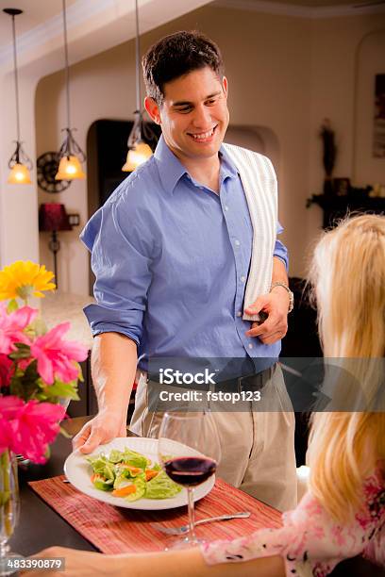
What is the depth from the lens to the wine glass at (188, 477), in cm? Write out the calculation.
Edge pixels: (168, 413), (194, 545)
Physical span across the view ~ 18.7 cm
Span in pixels = sqrt((194 - 168)**2 + (545 - 413)**2) = 135 px
Focal length ~ 700 px
Depth = focal length * physical span / span in pixels = 700 * 18.7 / 135 = 97.0 cm
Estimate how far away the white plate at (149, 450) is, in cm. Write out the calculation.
Edge pixels: (64, 475), (214, 476)
Physical span across the view ~ 25.7 cm
Span in pixels = sqrt((214 - 64)**2 + (476 - 475)**2) = 150 px
Depth = focal length * physical span / span in pixels = 700 * 25.7 / 150 = 119.9 cm
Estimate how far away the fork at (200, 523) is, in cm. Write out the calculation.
Edge pixels: (155, 529), (250, 516)
Physical span across the view ~ 15.0 cm
Span in pixels = sqrt((250 - 155)**2 + (529 - 516)**2) = 96 px
Depth = focal length * physical span / span in pixels = 700 * 15.0 / 96 = 109.4 cm
